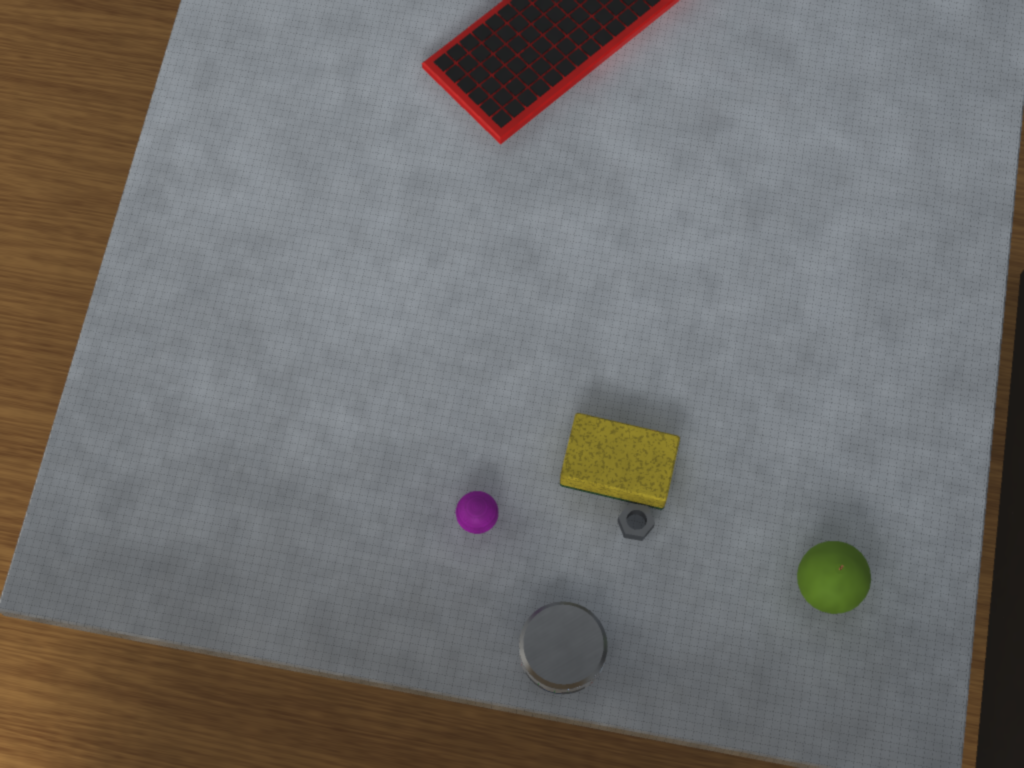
| depth at the nut @ 636,511 (metres) | 1.67 |
| d(the ball @ 477,512, the nut @ 636,511) (metres) | 0.16 |
| the sponge @ 619,461 depth (from camera) (metres) | 1.66 |
